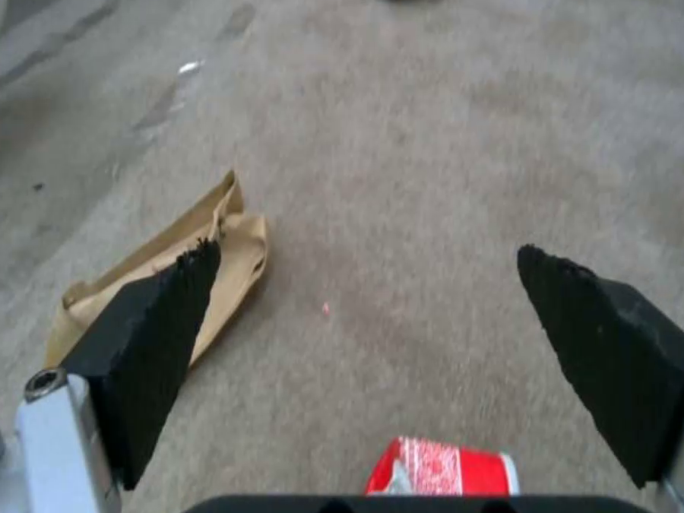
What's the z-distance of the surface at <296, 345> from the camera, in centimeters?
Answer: 29.4 centimeters
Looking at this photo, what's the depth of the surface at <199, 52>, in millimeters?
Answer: 575 millimeters
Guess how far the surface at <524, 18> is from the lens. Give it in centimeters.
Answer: 53.0 centimeters
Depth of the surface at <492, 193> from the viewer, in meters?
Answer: 0.360 meters
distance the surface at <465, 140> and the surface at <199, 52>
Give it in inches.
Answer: 16.6 inches
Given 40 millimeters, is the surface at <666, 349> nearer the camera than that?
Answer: no
